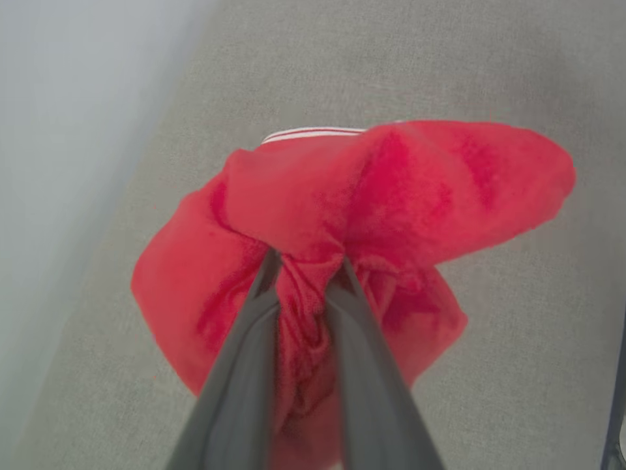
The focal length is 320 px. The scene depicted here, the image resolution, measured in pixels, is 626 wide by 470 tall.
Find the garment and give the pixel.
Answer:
(361,202)

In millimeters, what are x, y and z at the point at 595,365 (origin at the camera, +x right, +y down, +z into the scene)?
(238, 111, 255)

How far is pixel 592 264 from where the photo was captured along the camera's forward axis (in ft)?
0.904

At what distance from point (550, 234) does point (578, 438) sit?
0.169 metres

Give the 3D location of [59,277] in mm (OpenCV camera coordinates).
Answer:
(-380, 64, 480)

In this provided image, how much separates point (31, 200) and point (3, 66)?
0.160 metres

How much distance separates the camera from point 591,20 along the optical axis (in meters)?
0.341

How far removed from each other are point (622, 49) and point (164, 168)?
0.543 metres

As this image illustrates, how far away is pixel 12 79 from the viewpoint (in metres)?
0.342

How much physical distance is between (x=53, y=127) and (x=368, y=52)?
406 mm

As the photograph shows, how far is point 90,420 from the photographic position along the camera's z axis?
29.8 centimetres

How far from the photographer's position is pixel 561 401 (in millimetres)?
249

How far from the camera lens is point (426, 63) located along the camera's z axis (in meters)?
0.351

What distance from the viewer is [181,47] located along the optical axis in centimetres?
50.8

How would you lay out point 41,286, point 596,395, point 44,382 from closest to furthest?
point 596,395 < point 44,382 < point 41,286

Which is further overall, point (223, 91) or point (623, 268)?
point (223, 91)

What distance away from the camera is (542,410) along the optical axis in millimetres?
249
